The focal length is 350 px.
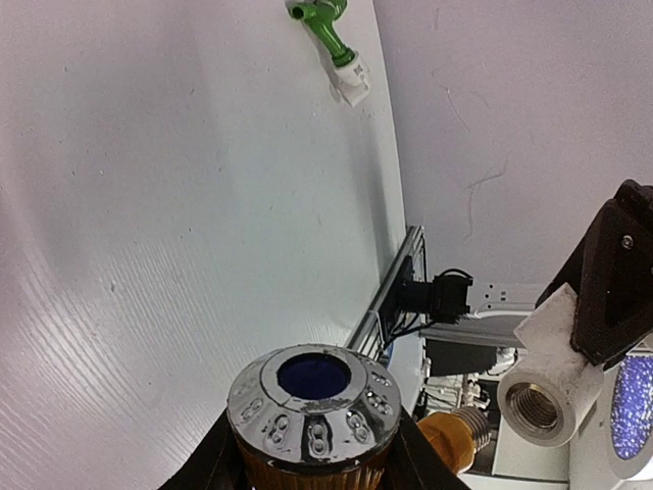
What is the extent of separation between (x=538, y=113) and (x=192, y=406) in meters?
0.699

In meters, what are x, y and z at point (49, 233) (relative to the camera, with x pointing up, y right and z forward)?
(0.003, -0.139, 0.143)

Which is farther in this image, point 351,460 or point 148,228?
point 148,228

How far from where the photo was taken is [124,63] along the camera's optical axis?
0.562ft

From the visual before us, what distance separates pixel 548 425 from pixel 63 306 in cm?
23.2

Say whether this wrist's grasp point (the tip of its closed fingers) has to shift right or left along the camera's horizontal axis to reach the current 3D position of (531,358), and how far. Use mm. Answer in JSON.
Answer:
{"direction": "right", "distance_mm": 79}

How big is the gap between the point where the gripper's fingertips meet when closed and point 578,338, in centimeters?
9.7

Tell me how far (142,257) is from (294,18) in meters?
0.290

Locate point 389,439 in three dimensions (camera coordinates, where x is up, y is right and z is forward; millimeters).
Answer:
(-41, 15, 62)

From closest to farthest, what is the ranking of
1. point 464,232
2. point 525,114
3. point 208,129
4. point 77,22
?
point 77,22
point 208,129
point 525,114
point 464,232

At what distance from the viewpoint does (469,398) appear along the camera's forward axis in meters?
2.509

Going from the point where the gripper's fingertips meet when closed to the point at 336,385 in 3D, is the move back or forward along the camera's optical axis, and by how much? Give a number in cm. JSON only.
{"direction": "back", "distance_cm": 2.2}

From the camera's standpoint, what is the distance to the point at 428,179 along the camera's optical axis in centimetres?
70.6

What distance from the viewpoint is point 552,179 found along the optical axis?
0.582m

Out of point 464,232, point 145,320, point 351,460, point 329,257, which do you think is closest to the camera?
point 351,460

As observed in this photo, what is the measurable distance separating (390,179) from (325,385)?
598 millimetres

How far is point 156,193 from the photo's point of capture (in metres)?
0.205

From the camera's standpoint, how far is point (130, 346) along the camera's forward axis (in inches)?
7.44

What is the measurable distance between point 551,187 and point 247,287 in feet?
2.064

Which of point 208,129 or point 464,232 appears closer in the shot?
point 208,129

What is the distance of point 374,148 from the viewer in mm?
553

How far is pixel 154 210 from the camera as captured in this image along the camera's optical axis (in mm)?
205

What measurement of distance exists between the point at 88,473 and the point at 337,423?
20.5 centimetres

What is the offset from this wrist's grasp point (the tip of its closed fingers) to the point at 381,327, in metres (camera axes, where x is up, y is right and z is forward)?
(-0.101, 0.109, 0.490)

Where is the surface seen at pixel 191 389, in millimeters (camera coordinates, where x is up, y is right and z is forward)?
(-114, -96, 235)

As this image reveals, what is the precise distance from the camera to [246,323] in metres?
0.292

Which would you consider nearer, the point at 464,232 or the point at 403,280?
the point at 403,280
